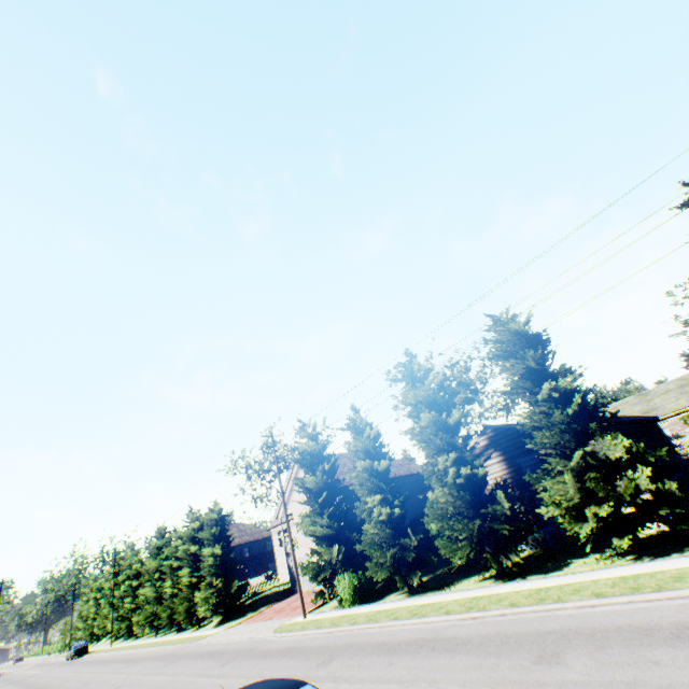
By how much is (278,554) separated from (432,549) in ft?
102

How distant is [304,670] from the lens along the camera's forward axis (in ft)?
39.0

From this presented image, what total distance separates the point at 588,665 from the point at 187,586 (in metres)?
41.0

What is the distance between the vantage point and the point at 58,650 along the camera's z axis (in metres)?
75.4

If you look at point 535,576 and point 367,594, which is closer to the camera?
point 535,576

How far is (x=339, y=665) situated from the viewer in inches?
440

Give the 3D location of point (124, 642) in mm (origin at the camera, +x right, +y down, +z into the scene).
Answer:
(-29896, 40422, 46781)

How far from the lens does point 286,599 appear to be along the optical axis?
102ft

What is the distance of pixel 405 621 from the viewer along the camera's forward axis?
1343 cm

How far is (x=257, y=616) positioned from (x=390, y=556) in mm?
17722

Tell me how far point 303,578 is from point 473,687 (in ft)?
96.3

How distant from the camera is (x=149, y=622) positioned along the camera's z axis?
41719 millimetres

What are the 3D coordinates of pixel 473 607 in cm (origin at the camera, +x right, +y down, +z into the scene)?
(457, 936, 1225)

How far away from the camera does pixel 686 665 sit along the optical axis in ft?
19.0

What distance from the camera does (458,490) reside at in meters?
16.7

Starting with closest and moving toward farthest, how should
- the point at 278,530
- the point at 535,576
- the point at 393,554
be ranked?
the point at 535,576, the point at 393,554, the point at 278,530

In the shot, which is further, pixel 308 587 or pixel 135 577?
pixel 135 577

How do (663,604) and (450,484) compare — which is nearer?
(663,604)

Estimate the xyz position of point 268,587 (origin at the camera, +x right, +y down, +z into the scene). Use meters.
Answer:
(-8.56, 27.39, 38.88)

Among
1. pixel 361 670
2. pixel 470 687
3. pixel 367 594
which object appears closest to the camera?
pixel 470 687

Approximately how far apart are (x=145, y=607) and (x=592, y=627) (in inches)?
2180

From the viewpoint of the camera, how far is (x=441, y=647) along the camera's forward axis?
9.94 meters

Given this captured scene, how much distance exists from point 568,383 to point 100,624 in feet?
260
